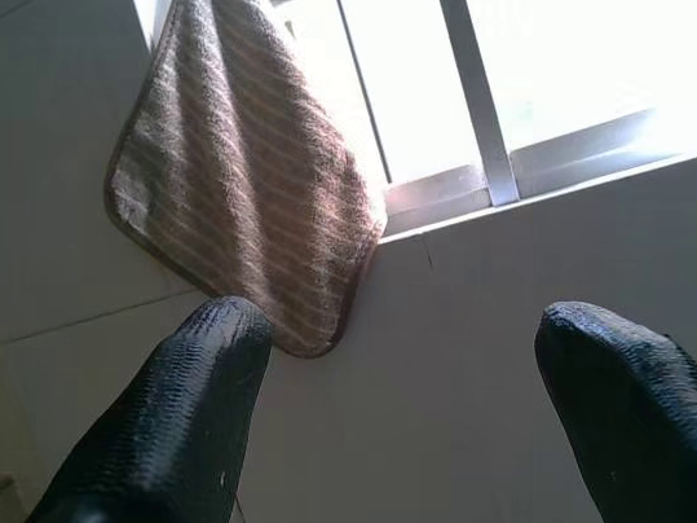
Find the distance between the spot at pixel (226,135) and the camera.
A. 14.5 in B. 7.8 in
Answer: A. 14.5 in
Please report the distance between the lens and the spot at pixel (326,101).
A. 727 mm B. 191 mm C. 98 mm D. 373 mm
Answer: D. 373 mm
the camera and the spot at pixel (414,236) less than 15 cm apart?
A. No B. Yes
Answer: A. No
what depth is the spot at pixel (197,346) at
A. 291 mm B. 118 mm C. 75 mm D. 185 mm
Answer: C. 75 mm
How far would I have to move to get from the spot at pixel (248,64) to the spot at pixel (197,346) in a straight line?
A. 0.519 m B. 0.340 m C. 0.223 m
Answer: B. 0.340 m
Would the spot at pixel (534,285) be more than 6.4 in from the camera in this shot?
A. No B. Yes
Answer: B. Yes
